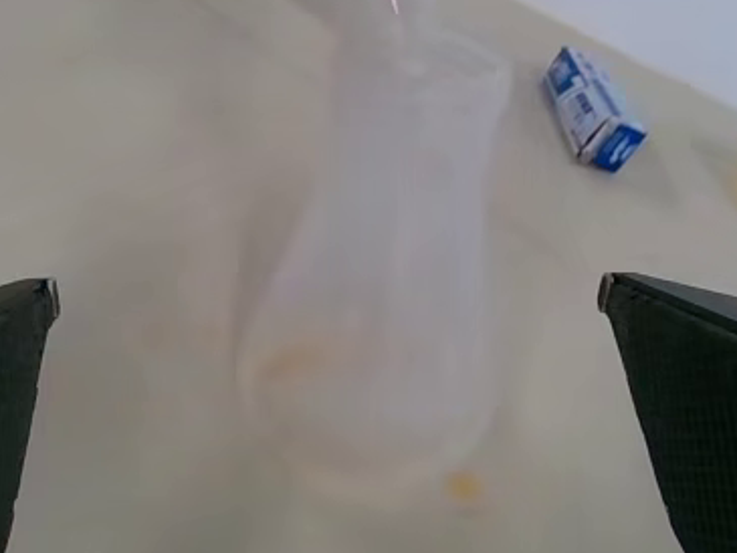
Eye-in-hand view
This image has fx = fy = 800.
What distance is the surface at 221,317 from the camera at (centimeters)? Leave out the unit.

31.7

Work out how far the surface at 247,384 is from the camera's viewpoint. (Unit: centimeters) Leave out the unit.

29.4

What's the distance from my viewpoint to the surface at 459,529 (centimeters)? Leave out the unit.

26.5

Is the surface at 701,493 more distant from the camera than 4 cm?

Yes

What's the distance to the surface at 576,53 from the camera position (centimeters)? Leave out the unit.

64.9

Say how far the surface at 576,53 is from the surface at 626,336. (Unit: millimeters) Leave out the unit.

594

